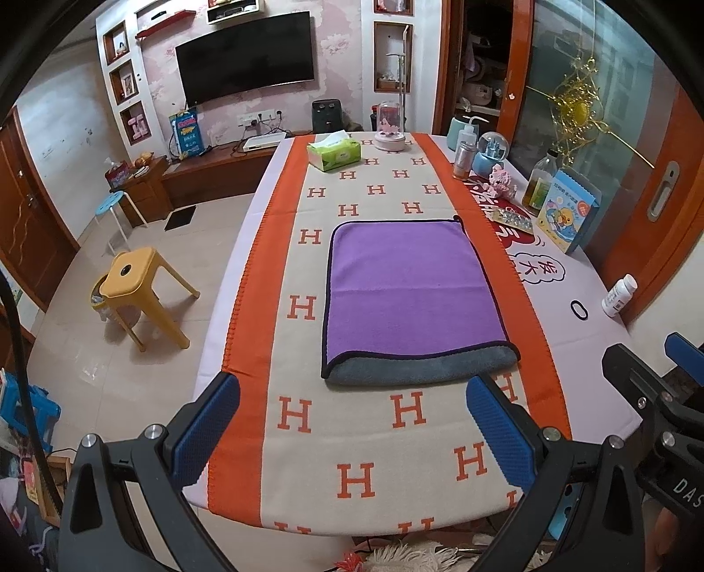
- Which of the blue box at [570, 214] and the green tissue box at [333, 152] is at the front, depth-wise?
- I'd say the blue box.
- How much extra depth does pixel [555, 351] have over pixel [416, 495] in centimeters? No need to be exact.
- Roughly 11 centimetres farther from the camera.
- Compared with pixel [546, 202], is the purple towel at [409, 286] closer to the camera? Yes or no?
- yes
- What's the distance between the blue box at [570, 214] and the purple towel at [409, 286] in centimeters? No need to be exact.
- 46 centimetres
- which is nearer, pixel [269, 476] or the yellow stool at [132, 288]
- pixel [269, 476]
- How far away does pixel [217, 242] sit from the point where this was shot in centimeters? No need to be exact.
- Estimated at 168 centimetres.
- distance from camera to pixel [508, 409] in centimeters? No need to be exact.
- Depth: 8 centimetres.
- What's the z-distance of pixel [433, 293] from the camera in centimeters? No need to be exact.
- Somewhere near 44 centimetres.
